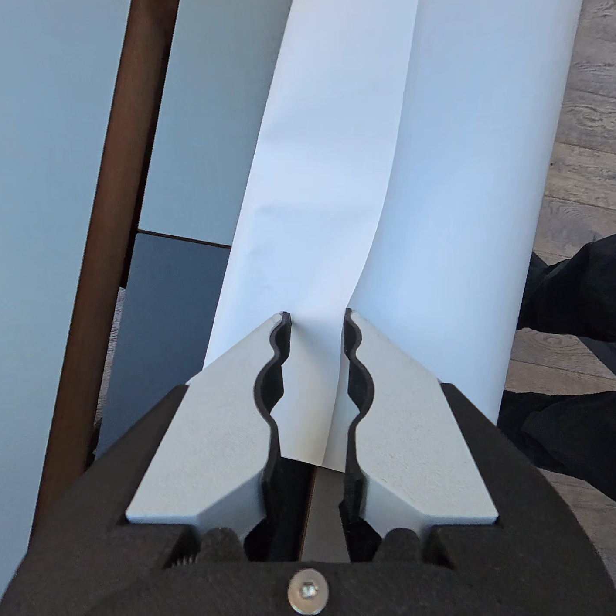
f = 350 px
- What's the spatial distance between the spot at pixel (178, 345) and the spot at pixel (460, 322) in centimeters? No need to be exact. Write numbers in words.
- Thirteen centimetres
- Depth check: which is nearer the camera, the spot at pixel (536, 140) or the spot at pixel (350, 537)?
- The spot at pixel (350, 537)
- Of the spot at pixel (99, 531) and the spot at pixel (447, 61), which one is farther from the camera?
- The spot at pixel (447, 61)
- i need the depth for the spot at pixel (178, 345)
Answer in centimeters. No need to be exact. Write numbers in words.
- Sixteen centimetres
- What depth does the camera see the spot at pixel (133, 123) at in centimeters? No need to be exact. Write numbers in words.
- Seventeen centimetres
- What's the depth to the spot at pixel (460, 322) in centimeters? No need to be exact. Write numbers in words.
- Sixteen centimetres
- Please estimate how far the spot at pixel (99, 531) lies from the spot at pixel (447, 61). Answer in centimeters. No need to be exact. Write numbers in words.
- Twenty-two centimetres
